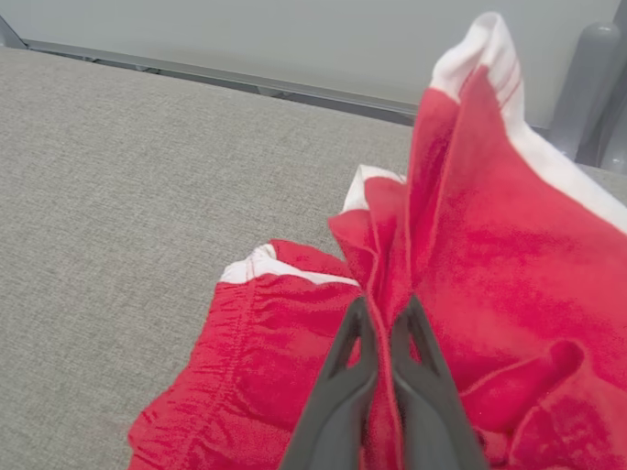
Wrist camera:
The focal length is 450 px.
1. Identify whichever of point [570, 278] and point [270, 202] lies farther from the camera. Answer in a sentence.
Between point [570, 278] and point [270, 202], the greater distance from the camera belongs to point [270, 202].
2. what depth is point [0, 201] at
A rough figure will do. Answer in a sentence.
Seen from the camera, point [0, 201] lies at a depth of 27 centimeters.
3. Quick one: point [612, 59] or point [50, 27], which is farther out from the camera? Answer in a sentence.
When point [50, 27] and point [612, 59] are compared by camera distance, the farther is point [50, 27].
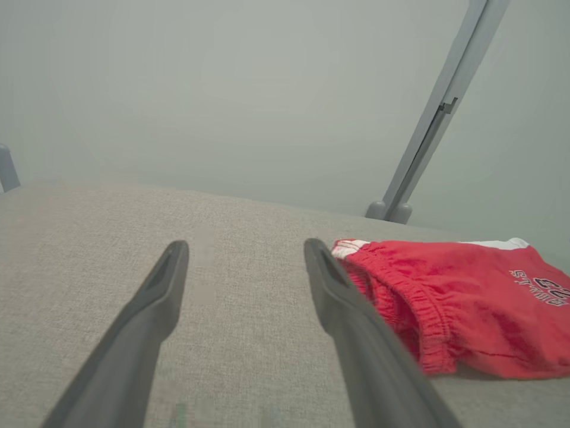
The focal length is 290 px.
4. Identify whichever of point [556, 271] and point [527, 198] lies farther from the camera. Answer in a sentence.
Between point [556, 271] and point [527, 198], the greater distance from the camera belongs to point [527, 198].
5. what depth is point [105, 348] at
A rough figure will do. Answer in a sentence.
Seen from the camera, point [105, 348] lies at a depth of 6 centimeters.
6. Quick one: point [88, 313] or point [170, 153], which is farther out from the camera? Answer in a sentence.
When point [170, 153] and point [88, 313] are compared by camera distance, the farther is point [170, 153].
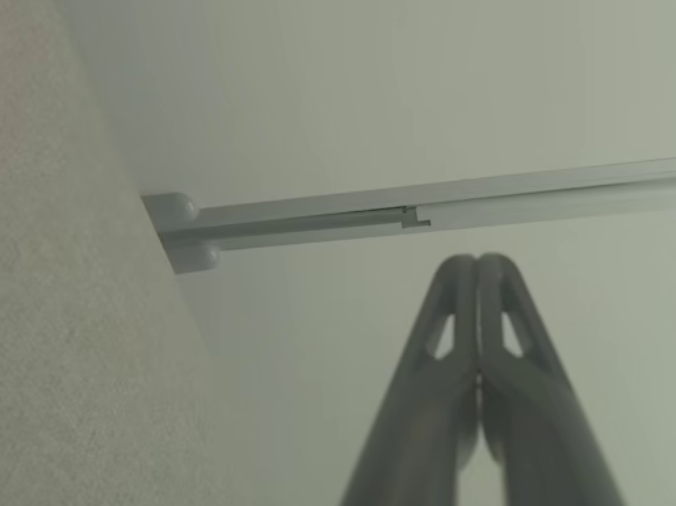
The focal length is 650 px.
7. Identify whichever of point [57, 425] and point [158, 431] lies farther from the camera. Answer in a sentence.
Between point [57, 425] and point [158, 431], the greater distance from the camera belongs to point [158, 431].
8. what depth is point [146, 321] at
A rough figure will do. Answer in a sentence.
Seen from the camera, point [146, 321] lies at a depth of 35 centimeters.
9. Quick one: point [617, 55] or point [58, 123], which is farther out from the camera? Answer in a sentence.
When point [58, 123] and point [617, 55] are compared by camera distance, the farther is point [617, 55].
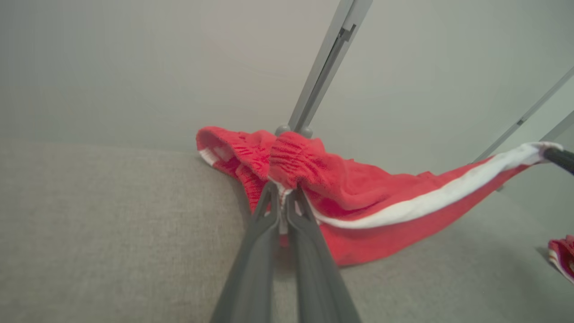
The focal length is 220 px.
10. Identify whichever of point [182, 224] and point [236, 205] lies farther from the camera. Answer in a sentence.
Between point [182, 224] and point [236, 205], the greater distance from the camera belongs to point [236, 205].
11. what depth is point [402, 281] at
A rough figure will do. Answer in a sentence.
Seen from the camera, point [402, 281] lies at a depth of 15 centimeters.
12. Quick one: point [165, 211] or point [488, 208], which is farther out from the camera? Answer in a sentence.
When point [488, 208] and point [165, 211] are compared by camera distance, the farther is point [488, 208].
